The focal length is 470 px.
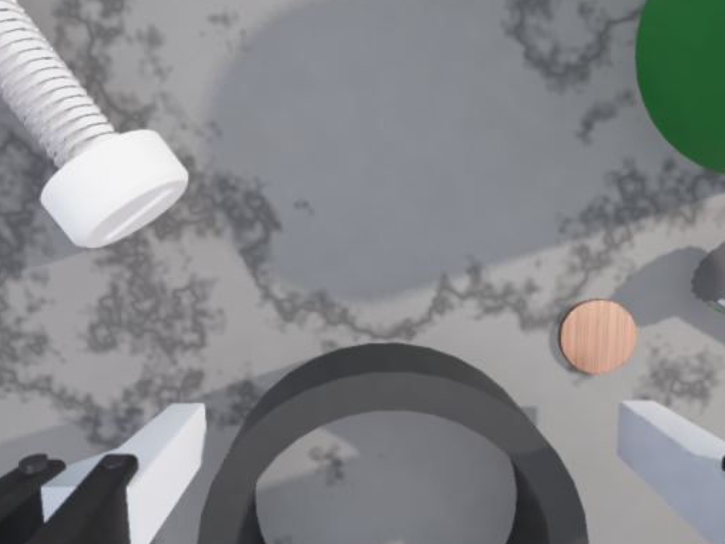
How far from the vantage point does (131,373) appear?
0.436ft

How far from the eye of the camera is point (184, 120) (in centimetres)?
12.4

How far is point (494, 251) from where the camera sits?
0.130 meters

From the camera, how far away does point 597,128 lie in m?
0.126

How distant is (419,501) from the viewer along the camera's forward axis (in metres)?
0.139

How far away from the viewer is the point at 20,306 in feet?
0.426

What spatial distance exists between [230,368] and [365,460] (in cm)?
4.7

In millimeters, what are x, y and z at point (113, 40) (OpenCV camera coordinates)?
(-65, -60, 121)

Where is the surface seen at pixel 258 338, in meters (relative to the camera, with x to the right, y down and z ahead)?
(-0.029, 0.019, 0.132)

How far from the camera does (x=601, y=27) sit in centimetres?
12.3

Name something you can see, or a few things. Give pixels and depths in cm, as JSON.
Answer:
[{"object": "coin", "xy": [597, 335], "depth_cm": 13.2}]

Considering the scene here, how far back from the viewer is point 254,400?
0.442 feet
